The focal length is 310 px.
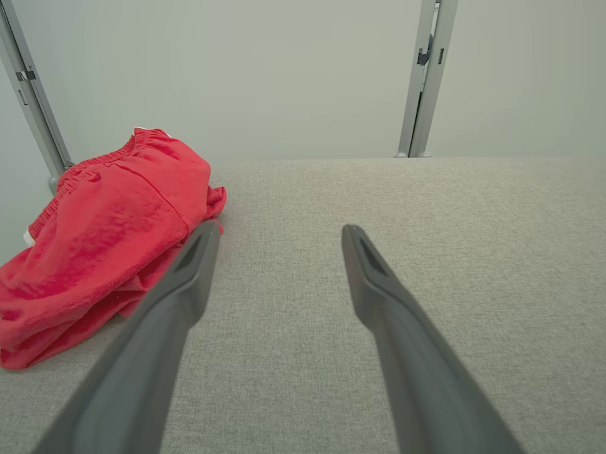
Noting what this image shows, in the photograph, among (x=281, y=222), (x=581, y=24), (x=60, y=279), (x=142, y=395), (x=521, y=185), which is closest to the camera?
(x=142, y=395)

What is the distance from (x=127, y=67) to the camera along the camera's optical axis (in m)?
0.719

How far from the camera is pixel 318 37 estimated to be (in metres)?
0.716

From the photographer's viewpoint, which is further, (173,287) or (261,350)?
(261,350)

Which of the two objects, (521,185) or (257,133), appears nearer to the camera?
(521,185)

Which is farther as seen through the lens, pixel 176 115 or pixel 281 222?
pixel 176 115

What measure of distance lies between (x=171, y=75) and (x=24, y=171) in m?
0.419

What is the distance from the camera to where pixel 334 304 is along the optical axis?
0.260m

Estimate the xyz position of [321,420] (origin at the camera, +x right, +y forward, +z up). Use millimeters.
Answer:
(11, 198, -122)

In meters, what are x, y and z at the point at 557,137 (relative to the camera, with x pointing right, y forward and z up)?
(0.684, 0.871, 0.243)

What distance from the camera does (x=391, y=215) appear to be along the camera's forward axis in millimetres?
363

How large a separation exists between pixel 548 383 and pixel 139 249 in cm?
29.7

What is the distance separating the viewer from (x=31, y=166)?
65.9 cm

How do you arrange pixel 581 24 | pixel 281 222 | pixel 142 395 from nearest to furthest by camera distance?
pixel 142 395, pixel 281 222, pixel 581 24

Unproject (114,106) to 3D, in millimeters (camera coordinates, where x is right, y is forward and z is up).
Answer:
(-509, 769, 328)

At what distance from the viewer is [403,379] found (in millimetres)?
68

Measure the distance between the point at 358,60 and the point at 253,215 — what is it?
0.588 m

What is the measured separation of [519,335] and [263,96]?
2.413 ft

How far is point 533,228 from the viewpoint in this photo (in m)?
0.344

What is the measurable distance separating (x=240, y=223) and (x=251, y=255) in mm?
57

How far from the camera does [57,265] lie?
7.86 inches

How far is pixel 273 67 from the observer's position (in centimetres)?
74.6

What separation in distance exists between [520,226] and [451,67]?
588 millimetres
